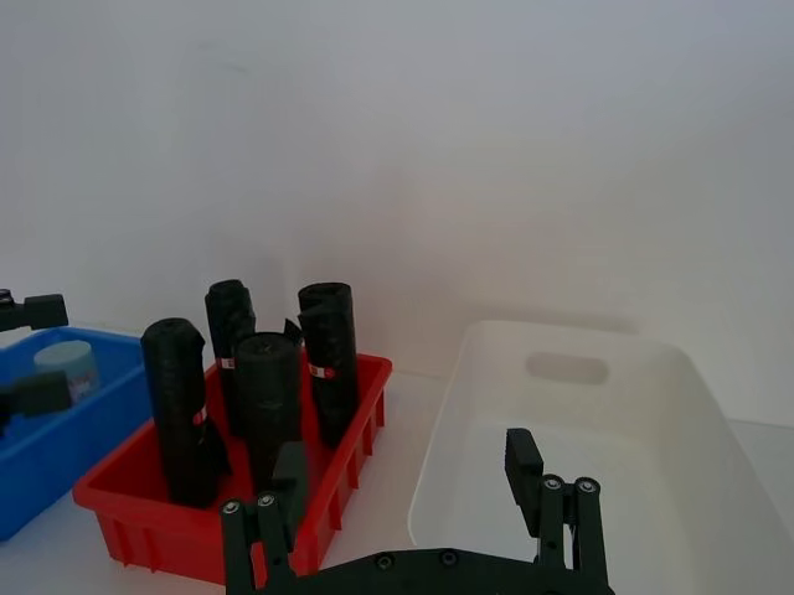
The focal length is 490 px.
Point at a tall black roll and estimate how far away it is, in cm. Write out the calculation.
Position in the image: (268, 356)
Edges: (242, 413), (300, 411)
Span in pixels = √((300 - 242)² + (413 - 411)²) = 58 px
True span ≈ 4.0 cm
Depth = focal length · true span / span in pixels = 490 · 4.0 / 58 = 33.8 cm
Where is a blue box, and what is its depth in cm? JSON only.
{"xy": [47, 451], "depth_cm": 40.1}
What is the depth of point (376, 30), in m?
0.481
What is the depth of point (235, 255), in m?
0.624
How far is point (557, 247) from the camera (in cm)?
51.2
